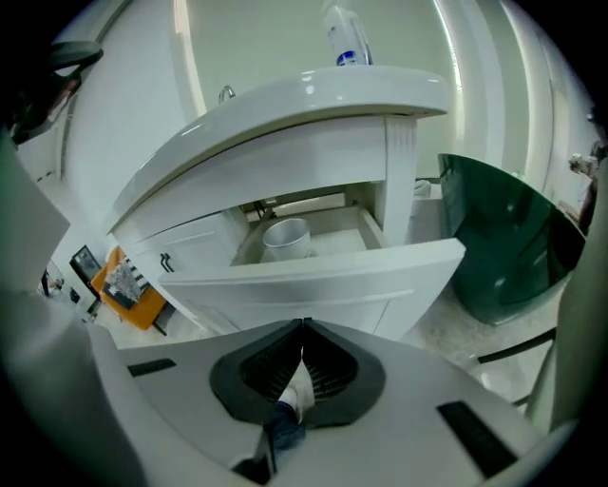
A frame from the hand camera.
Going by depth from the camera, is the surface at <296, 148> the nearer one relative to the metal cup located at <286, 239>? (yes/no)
Yes
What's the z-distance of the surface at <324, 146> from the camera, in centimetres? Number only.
17.3
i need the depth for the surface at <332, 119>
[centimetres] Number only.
14.6
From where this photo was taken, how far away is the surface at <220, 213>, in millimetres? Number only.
258
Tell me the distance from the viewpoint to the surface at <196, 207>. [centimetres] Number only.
25.0
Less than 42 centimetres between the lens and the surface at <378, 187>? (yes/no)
Yes
